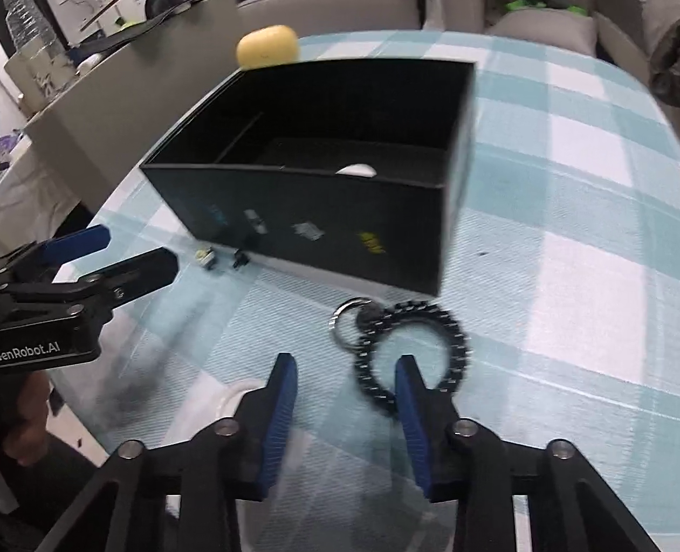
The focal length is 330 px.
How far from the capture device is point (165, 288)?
0.668 feet

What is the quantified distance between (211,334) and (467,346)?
13.5cm

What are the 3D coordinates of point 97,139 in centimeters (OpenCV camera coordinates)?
(-31.7, -17.7, 32.0)

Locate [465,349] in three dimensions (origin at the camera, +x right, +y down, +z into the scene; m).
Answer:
(0.054, 0.032, 0.135)

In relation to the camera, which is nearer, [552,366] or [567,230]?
[552,366]

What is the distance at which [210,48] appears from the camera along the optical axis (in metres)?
0.402

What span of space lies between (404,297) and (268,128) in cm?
18.6

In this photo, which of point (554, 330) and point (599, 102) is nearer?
point (554, 330)

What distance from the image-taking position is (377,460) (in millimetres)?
125

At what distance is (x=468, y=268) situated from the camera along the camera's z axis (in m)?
0.164

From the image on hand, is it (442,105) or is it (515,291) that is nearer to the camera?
(515,291)

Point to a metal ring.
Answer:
(349,317)

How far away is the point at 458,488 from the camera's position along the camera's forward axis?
64 mm

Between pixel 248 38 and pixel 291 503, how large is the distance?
0.428 metres

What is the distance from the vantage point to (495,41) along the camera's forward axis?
329 mm

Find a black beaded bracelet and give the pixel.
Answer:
[411,352]

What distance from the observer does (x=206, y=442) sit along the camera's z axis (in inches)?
2.72

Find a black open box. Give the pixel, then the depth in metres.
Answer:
(316,222), 0.146 metres

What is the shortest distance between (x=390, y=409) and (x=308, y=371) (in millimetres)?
43

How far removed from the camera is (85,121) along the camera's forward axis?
29.4 cm
